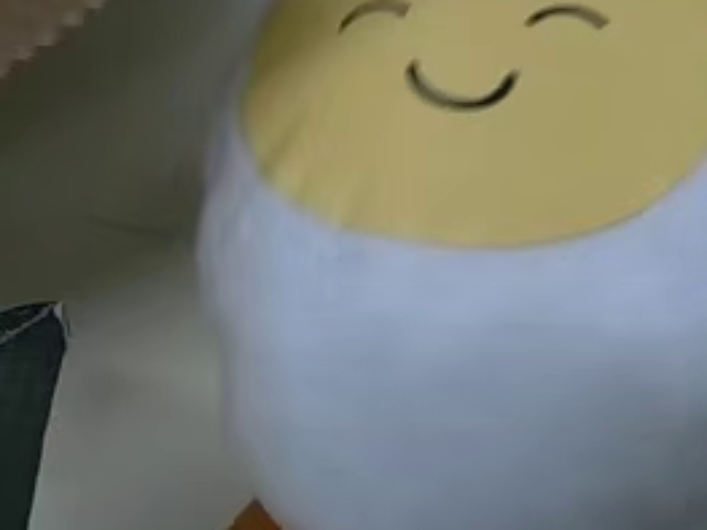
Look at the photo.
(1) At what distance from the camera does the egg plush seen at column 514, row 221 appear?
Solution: 89 millimeters
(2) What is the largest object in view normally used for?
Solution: Cuddling, play or decoration
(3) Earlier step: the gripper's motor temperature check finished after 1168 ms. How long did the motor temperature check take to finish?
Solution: The motor temperature check took 1168 ms to finish.
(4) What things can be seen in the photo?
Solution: There is a large white and yellow plush toy with a face, a dark green item at the left edge, a small orange-brown thing at the bottom, and a pale surface behind them.
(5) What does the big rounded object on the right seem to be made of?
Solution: Soft plush fabric
